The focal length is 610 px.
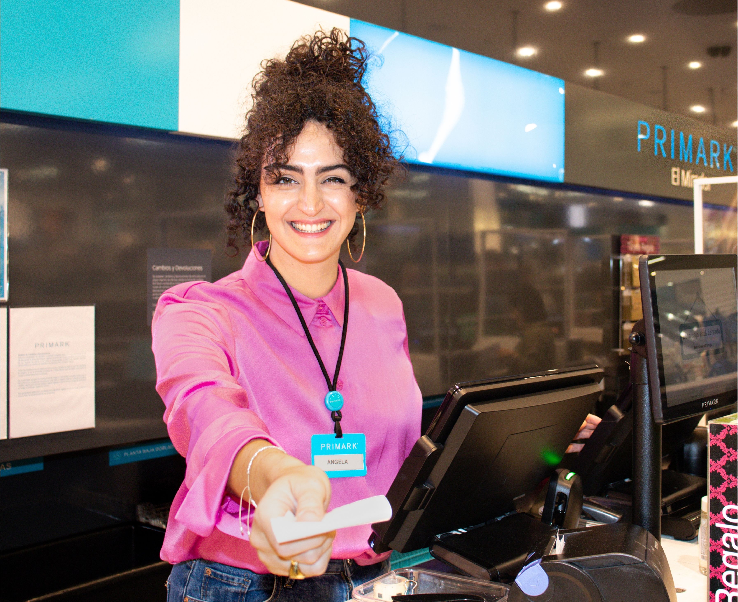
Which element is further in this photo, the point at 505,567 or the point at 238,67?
the point at 238,67

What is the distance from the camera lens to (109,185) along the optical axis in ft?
7.88

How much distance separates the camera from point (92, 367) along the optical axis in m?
2.35

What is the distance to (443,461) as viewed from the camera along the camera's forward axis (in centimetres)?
110

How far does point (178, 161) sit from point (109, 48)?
492 mm

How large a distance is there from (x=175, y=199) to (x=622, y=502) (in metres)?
2.01

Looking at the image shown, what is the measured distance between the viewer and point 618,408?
62.9 inches

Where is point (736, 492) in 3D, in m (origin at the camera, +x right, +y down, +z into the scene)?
(0.71, 0.37, 1.19)

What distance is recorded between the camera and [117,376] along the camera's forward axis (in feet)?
7.93

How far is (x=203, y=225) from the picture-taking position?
2.65m

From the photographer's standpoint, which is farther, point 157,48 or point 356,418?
point 157,48

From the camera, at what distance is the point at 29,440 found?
220cm

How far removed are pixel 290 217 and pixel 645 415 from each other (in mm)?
915

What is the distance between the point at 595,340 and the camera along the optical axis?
4.75m

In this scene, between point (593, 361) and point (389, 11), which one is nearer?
point (389, 11)

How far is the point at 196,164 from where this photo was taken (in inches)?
103

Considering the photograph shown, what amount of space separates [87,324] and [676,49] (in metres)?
5.36

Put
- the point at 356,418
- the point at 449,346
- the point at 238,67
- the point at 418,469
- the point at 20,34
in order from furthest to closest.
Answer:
the point at 449,346, the point at 238,67, the point at 20,34, the point at 356,418, the point at 418,469

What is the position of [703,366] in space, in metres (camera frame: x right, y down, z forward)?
(0.72, 0.14, 1.32)

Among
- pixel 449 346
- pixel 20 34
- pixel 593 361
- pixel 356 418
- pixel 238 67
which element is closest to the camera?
pixel 356 418

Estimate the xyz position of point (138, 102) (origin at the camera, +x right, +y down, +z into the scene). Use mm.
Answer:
(-881, -757, 2336)

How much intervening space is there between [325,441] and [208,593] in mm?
388

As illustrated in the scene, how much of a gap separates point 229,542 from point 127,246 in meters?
1.53
